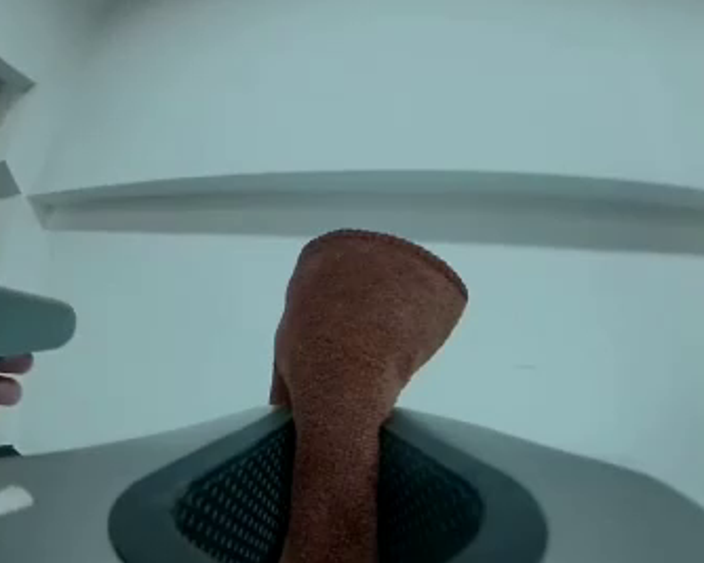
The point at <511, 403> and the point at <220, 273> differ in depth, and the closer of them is the point at <511, 403>.
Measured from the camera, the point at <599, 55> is 72 cm away.
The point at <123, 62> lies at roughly 115 cm from the camera.
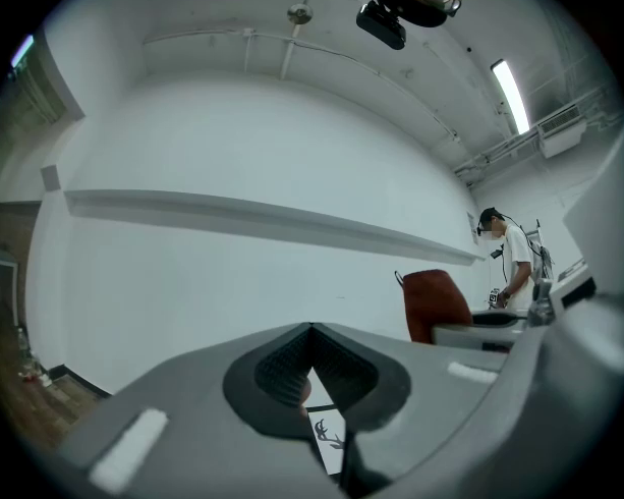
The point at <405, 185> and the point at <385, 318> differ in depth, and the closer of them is the point at <385, 318>.
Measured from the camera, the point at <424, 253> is 135 cm away.
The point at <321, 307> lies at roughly 91 cm from the camera.
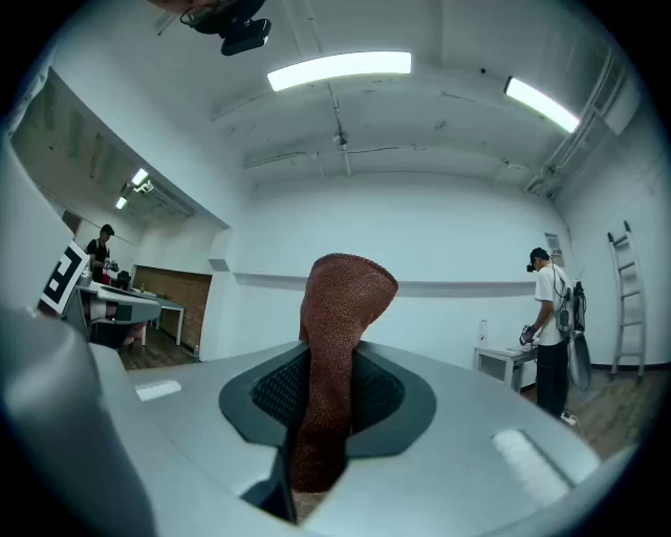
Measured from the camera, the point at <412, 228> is 168 cm away.
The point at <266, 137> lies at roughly 179 cm from the camera.
